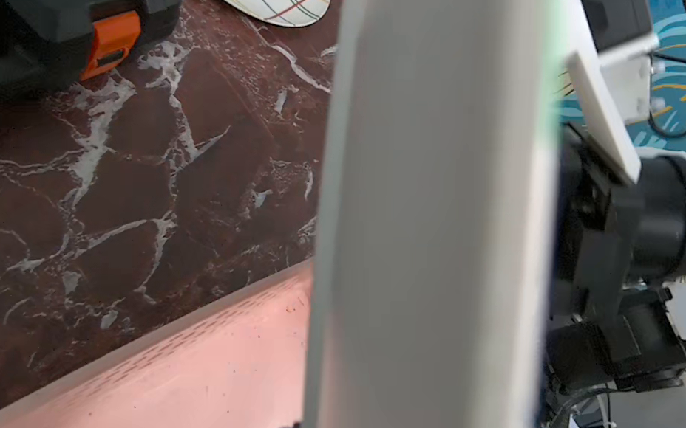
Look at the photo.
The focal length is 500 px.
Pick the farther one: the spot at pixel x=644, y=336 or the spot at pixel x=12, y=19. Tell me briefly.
The spot at pixel x=644, y=336.
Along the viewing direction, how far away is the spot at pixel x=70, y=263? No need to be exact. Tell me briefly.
31 centimetres, roughly.
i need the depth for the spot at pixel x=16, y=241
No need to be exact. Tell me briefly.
Its depth is about 29 centimetres.
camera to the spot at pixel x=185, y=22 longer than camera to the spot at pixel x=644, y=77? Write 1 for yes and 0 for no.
1
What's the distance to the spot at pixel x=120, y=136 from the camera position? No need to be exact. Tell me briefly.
36 centimetres.
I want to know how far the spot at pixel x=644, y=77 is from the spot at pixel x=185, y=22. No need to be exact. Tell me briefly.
Straight line: 38 centimetres.
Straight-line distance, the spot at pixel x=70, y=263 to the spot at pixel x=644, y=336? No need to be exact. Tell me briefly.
Around 50 centimetres, point to point.
